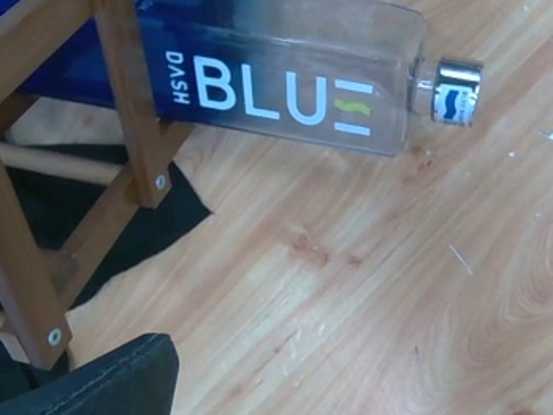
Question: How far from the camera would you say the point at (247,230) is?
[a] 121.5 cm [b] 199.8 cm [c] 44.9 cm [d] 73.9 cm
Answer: [c]

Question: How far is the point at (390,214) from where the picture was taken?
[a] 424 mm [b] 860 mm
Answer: [a]

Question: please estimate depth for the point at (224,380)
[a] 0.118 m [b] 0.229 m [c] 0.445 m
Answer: [c]

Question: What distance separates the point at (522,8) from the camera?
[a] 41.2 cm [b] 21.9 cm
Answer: [a]

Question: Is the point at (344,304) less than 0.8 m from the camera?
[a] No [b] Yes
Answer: [b]

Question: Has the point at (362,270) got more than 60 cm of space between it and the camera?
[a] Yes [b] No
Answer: [b]

